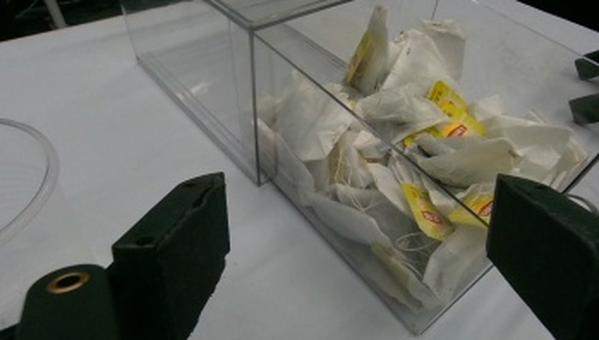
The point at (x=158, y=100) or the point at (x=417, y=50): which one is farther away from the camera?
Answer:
The point at (x=158, y=100).
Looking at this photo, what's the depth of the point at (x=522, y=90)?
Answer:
22.7 centimeters.
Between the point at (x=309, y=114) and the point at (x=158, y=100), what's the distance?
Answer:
15.0 centimeters.
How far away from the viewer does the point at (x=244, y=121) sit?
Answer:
21.5 centimeters.
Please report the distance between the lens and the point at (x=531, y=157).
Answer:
18.4 centimeters.
